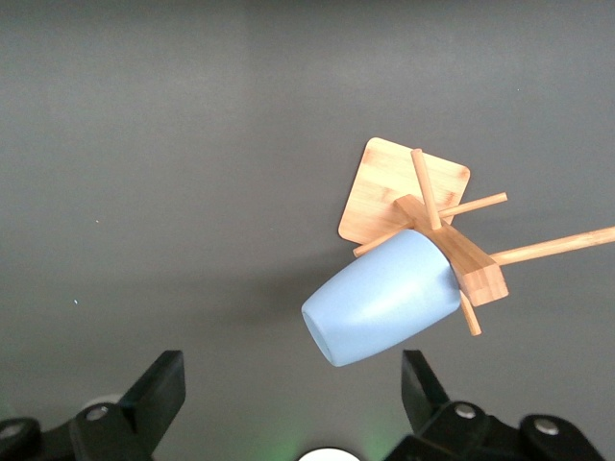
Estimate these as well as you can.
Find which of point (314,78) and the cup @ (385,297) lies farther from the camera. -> point (314,78)
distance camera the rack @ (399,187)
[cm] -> 56.5
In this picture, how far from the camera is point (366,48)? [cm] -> 53.6
